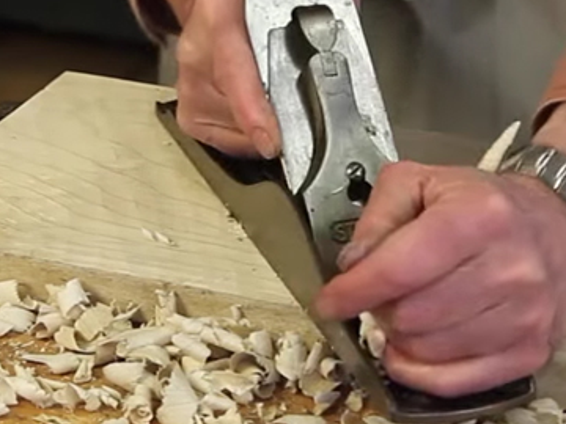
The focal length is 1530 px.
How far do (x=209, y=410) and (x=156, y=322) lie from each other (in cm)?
11

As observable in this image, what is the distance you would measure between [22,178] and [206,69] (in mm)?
157

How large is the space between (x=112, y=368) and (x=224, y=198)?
0.63ft

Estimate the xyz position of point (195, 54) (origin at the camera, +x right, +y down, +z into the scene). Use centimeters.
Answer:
(-6, -10, 102)

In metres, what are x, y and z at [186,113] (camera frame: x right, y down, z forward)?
(-0.07, -0.07, 1.06)

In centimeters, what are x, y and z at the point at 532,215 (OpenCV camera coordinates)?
(13, 0, 79)

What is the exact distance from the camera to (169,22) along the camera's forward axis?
1139 mm

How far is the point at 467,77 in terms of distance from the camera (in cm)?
140

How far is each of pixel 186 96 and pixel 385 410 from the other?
34cm

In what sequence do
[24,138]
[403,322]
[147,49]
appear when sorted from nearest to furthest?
[403,322], [24,138], [147,49]

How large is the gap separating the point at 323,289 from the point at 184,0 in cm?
35

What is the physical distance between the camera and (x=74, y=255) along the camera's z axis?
0.98 metres

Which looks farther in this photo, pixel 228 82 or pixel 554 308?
pixel 228 82

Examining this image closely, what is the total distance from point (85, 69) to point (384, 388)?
2.16 m

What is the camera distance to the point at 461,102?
1.41m

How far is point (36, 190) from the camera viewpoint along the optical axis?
1.05 metres

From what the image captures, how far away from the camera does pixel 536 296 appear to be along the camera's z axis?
79cm

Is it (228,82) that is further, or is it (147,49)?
(147,49)

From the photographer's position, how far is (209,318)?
945 mm

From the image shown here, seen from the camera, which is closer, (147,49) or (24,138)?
(24,138)

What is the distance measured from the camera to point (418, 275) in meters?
0.76

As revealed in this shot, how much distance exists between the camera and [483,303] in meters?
0.77

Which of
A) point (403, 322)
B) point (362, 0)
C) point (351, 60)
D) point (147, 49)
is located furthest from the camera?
point (147, 49)
